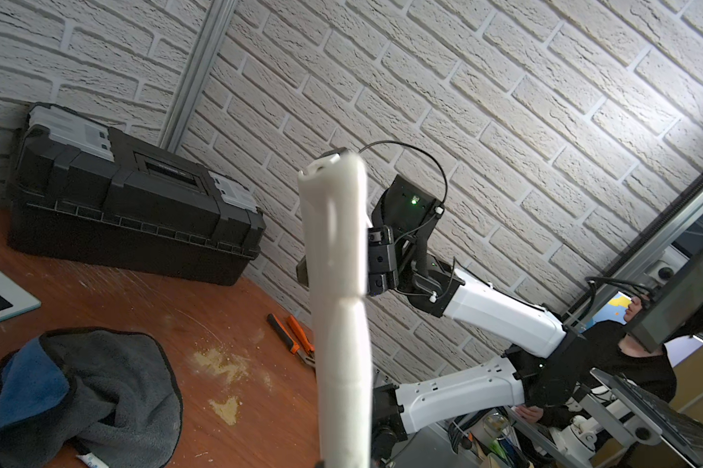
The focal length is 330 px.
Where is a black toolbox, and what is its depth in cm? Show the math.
Position in the image: (111, 201)
Edge pixels: (123, 267), (147, 143)
Apparent size = sqrt((147 - 123)^2 + (267 - 143)^2) = 126 px
True size: about 21.9 cm
Depth = focal length * true size / apparent size = 330 * 21.9 / 126 = 57.4 cm
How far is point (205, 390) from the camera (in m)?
0.527
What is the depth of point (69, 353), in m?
0.418
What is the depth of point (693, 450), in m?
0.444
